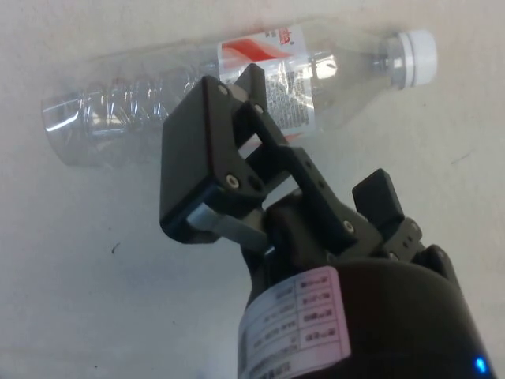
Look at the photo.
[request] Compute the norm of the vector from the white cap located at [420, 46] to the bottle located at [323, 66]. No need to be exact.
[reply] 6cm.
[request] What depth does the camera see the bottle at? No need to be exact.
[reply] 26cm.
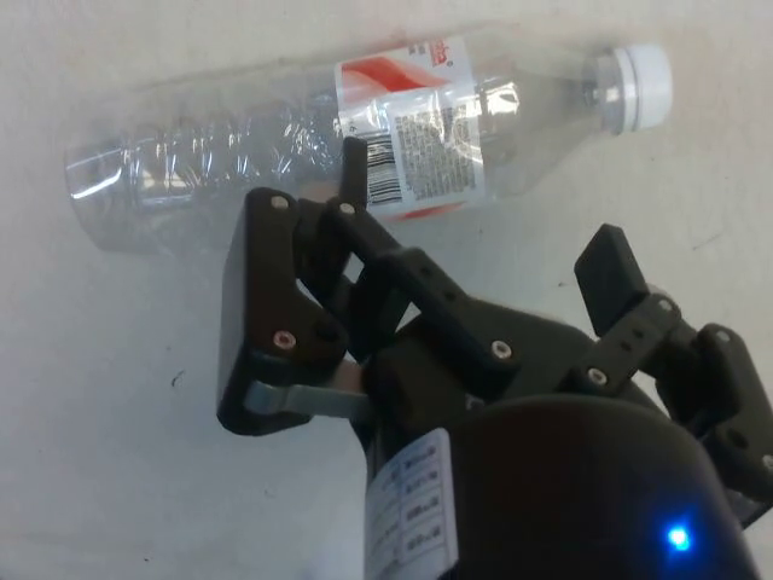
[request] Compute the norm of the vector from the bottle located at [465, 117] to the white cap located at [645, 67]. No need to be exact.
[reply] 7cm.
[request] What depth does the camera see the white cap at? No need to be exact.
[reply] 27cm.
